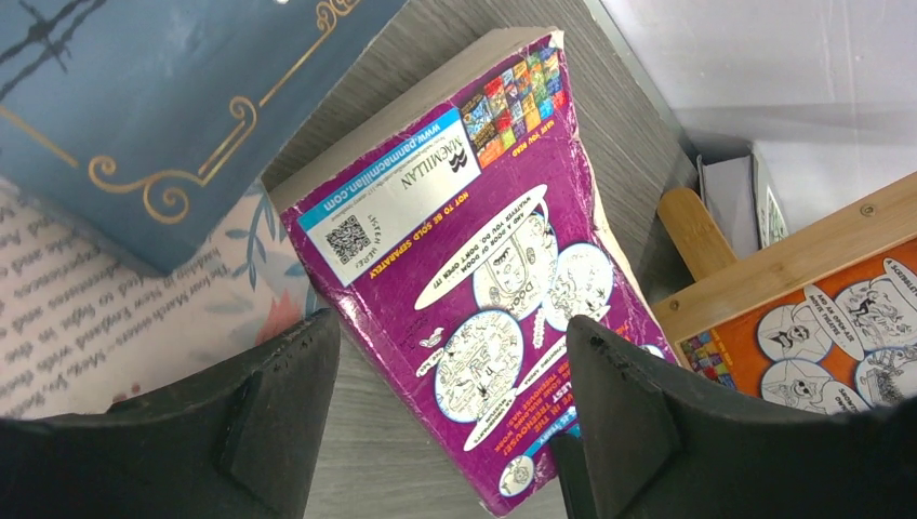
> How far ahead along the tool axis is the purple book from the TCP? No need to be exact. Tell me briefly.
About 0.04 m along the axis.
